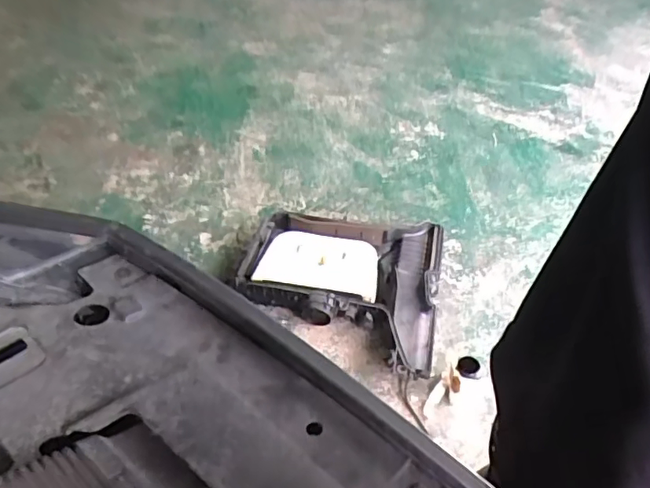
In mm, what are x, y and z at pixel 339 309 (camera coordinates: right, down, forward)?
(44, 196, 1651)

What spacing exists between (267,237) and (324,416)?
59.01 inches

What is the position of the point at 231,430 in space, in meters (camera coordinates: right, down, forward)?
(-0.077, 0.154, 0.451)

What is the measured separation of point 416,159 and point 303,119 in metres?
0.659

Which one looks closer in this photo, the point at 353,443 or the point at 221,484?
the point at 221,484

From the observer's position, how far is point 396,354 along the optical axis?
5.068 ft

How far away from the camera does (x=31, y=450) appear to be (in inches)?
17.33

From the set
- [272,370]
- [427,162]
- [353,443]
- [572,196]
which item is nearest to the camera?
[353,443]

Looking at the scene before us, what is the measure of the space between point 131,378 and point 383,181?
6.467 ft

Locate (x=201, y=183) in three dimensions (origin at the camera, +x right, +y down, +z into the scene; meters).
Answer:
(-0.494, -0.241, 2.280)

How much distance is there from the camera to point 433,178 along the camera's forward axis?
243.8 cm

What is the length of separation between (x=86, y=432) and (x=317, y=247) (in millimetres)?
1393

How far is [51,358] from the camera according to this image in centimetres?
50.9

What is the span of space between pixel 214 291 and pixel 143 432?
160mm

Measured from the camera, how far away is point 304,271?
1724mm

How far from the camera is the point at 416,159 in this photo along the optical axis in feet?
8.329

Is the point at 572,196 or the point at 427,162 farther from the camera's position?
the point at 427,162

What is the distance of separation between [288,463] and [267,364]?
0.109m

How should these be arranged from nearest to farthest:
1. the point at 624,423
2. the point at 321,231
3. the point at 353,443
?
1. the point at 624,423
2. the point at 353,443
3. the point at 321,231

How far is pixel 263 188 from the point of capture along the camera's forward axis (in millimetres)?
2185

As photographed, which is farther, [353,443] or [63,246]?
[63,246]

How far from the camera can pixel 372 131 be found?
2672mm

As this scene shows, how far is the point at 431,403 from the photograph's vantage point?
4.923 feet
